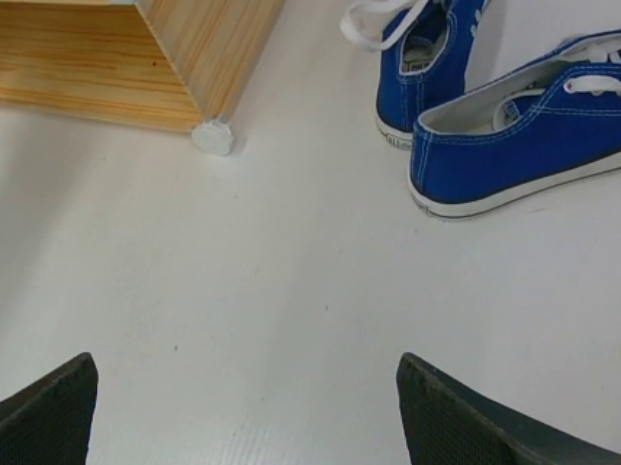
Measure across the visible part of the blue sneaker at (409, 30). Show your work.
True size ≈ 9.7 cm
Opposite edges: (347, 11), (470, 49)
Size in pixels = √((470 - 347)² + (49 - 11)²) = 129 px
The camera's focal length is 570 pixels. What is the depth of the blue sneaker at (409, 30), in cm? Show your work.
Depth = focal length × true size / size in pixels = 570 × 9.7 / 129 = 42.9 cm
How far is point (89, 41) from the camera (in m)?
0.598
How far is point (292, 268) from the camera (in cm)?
43.8
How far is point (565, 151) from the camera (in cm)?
37.5
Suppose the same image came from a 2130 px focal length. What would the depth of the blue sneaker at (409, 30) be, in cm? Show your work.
Depth = focal length × true size / size in pixels = 2130 × 9.7 / 129 = 160.2 cm
